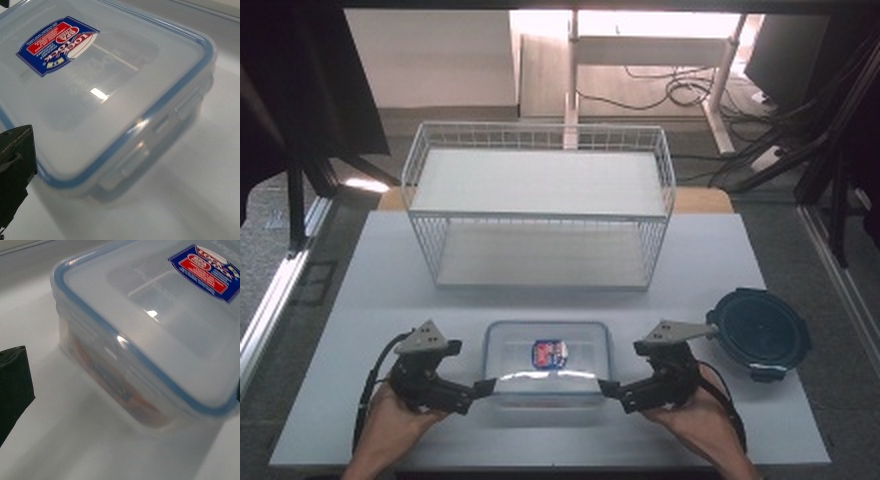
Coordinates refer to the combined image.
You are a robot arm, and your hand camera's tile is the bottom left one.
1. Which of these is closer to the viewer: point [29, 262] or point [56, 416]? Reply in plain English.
It's point [56, 416].
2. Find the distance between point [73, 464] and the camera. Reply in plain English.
I'd estimate 13.3 cm.
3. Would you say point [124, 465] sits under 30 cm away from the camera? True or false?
True
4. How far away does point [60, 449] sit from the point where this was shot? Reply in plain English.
Around 13.6 cm.
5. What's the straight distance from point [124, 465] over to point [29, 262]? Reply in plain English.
About 20.7 cm, straight-line.
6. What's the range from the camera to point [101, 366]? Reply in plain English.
It's roughly 16.9 cm from the lens.
